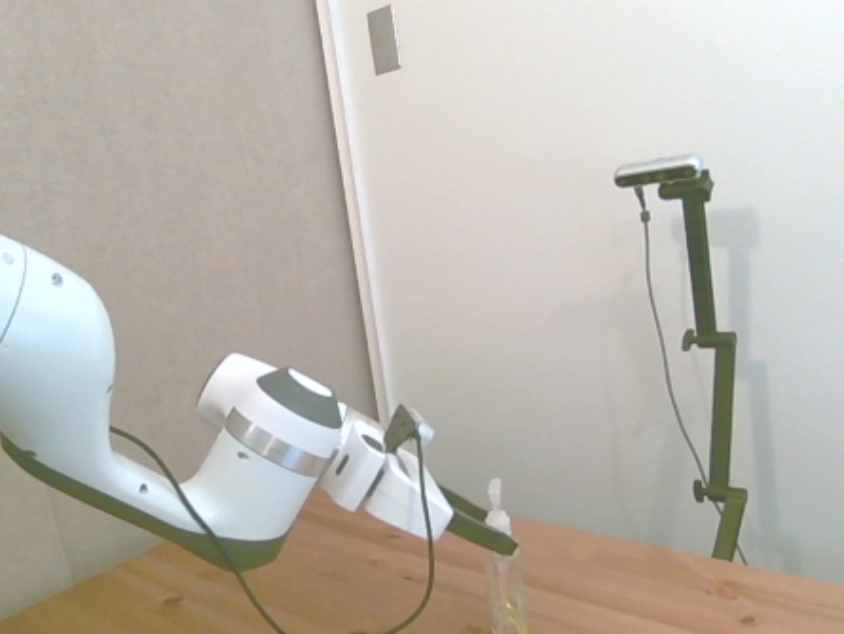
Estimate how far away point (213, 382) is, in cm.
70.9
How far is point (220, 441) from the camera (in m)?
0.653
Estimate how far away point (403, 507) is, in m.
0.696
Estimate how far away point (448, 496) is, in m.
0.832
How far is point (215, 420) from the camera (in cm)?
72.2
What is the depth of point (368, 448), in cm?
70.4
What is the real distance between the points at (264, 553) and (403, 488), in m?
0.136
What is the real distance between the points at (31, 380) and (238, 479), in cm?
19.6
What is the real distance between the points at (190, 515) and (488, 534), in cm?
30.6
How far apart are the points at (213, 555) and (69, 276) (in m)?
0.256
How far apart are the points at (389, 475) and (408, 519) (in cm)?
4.4
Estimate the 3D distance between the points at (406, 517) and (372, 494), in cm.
3.8
